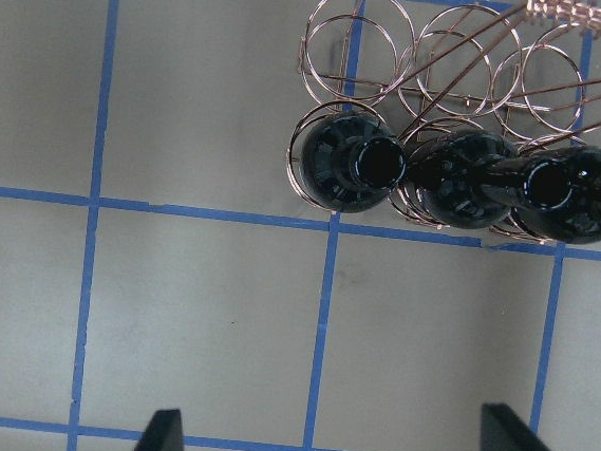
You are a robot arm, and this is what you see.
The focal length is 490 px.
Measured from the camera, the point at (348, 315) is 0.505 metres away.
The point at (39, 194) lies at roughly 0.488 metres from the camera.
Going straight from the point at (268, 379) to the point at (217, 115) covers 0.274 metres.
